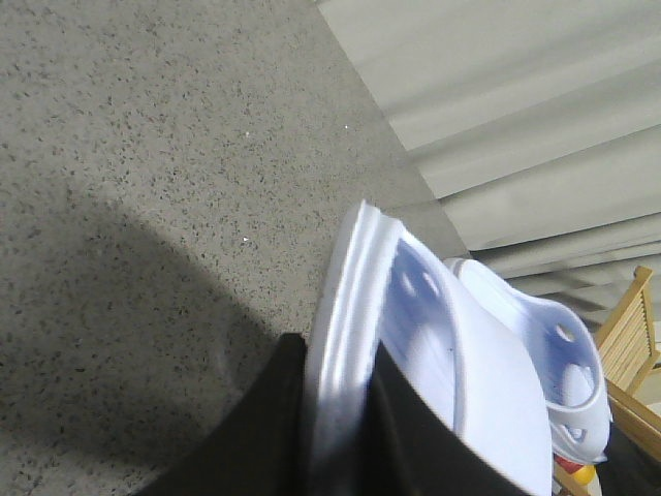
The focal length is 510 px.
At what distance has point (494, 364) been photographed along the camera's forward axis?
0.140 m

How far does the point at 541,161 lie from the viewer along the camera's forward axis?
2.491 ft

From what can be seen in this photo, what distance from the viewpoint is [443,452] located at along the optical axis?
0.236 feet

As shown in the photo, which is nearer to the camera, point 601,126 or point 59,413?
point 59,413

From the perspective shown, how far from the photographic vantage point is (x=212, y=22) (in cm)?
35.5

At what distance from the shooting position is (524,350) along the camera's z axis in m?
0.169

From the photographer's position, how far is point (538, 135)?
689 millimetres

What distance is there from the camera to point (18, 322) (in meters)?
0.191

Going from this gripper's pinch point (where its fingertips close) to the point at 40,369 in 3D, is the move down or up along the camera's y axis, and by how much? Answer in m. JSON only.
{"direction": "down", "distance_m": 0.021}

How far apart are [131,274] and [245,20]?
24.0 centimetres

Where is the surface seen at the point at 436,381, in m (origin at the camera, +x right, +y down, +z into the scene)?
(0.034, 0.050, 0.166)

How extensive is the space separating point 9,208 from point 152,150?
0.087 metres

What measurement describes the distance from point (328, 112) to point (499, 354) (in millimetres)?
389

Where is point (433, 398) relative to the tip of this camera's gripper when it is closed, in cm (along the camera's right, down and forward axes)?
(3.3, 2.2, 4.7)

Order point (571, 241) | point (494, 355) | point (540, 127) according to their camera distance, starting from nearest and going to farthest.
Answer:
point (494, 355), point (540, 127), point (571, 241)

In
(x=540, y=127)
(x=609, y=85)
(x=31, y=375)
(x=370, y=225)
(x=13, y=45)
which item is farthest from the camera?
(x=540, y=127)

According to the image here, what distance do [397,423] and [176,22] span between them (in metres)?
0.307

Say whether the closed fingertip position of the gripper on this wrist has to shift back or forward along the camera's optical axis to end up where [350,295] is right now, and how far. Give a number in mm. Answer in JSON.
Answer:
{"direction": "back", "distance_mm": 20}

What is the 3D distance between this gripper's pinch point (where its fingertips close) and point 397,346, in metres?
0.047

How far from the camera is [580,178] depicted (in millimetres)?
760

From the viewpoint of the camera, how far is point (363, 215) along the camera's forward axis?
11.2cm

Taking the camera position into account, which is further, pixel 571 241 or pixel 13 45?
pixel 571 241

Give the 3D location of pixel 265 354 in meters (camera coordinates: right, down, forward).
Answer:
(-0.041, 0.080, 0.320)

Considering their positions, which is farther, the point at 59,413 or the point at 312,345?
the point at 59,413

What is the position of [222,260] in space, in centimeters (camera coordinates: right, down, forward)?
(-6.5, 2.0, 30.3)

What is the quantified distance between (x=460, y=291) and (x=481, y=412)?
3.3 cm
